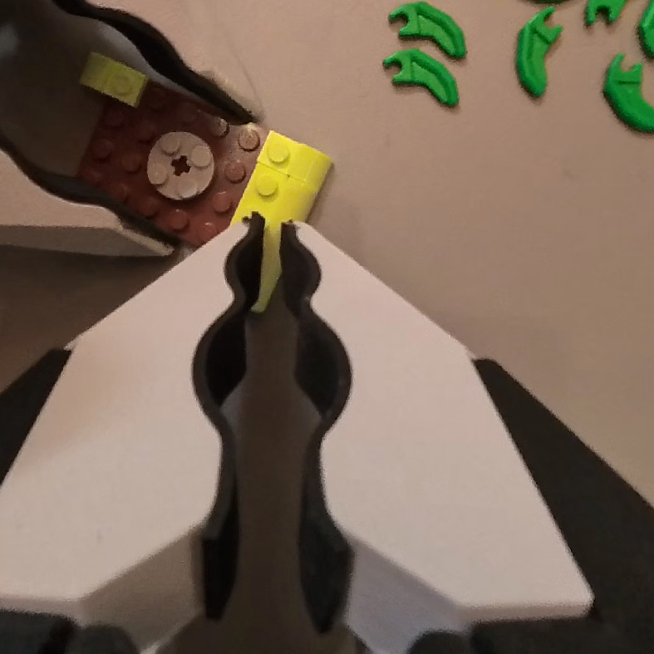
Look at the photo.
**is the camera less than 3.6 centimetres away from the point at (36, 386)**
No

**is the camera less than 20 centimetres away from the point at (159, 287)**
Yes

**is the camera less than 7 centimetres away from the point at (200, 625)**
No

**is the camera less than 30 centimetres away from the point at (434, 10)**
Yes

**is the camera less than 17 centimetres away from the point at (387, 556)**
Yes

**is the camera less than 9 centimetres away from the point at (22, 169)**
No

